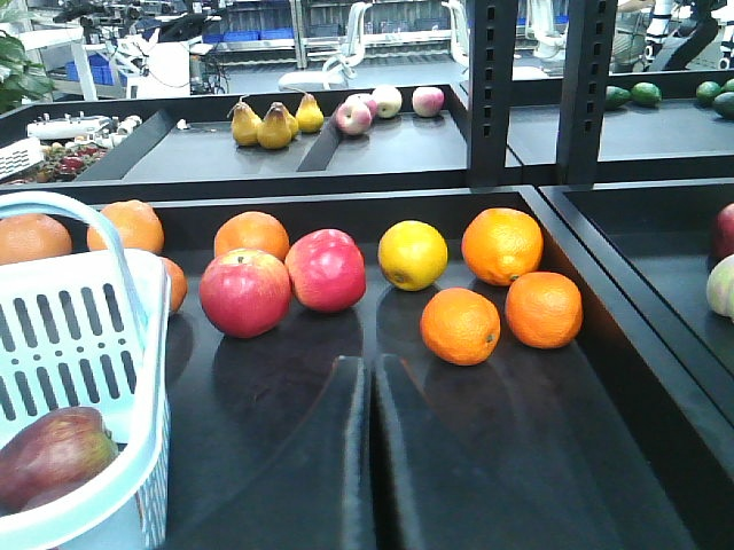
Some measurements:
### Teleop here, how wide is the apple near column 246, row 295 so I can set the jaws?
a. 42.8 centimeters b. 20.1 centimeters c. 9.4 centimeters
c

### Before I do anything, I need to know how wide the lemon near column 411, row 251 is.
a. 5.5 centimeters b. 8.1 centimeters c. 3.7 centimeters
b

